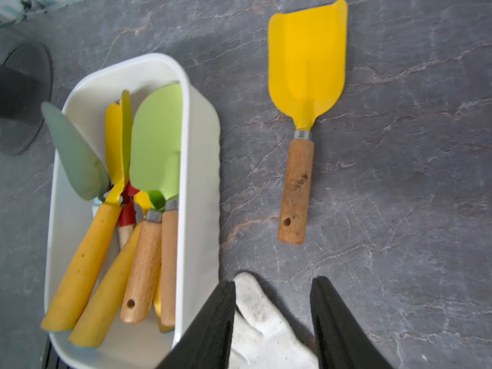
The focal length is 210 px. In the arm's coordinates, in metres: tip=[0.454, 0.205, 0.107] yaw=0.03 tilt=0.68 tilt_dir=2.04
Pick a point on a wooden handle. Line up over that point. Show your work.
Wooden handle: pixel (300, 154)
Where the gripper would land: (307, 255)
Error right in the picture ≈ -0.001 m
Error up in the picture ≈ 0.079 m
Picture right, in the arm's axes = (cos(yaw), sin(yaw)) = (cos(0.03), sin(0.03)) = (1.000, 0.030)
Picture up, in the arm's axes = (-sin(yaw), cos(yaw)) = (-0.030, 1.000)
Move = error right * picture right + error up * picture up = -0.001 * (1.000, 0.030) + 0.079 * (-0.030, 1.000) = (-0.003, 0.079) m
Target = tip + move = (0.454, 0.205) + (-0.003, 0.079) = (0.451, 0.284) m
Length of the move = sqrt((-0.003)^2 + 0.079^2) = 0.079 m
Lined up before the move (within 0.02 m)? 0.079 >= 0.02, so no
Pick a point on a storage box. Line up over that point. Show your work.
Storage box: pixel (134, 346)
Where the gripper would land: (307, 255)
Error right in the picture ≈ -0.147 m
Error up in the picture ≈ -0.077 m
Picture right, in the arm's axes = (cos(yaw), sin(yaw)) = (cos(0.03), sin(0.03)) = (1.000, 0.030)
Picture up, in the arm's axes = (-sin(yaw), cos(yaw)) = (-0.030, 1.000)
Move = error right * picture right + error up * picture up = -0.147 * (1.000, 0.030) + (-0.077) * (-0.030, 1.000) = (-0.145, -0.081) m
Target = tip + move = (0.454, 0.205) + (-0.145, -0.081) = (0.309, 0.124) m
Length of the move = sqrt((-0.145)^2 + (-0.081)^2) = 0.166 m
Lined up before the move (within 0.02 m)? 0.166 >= 0.02, so no
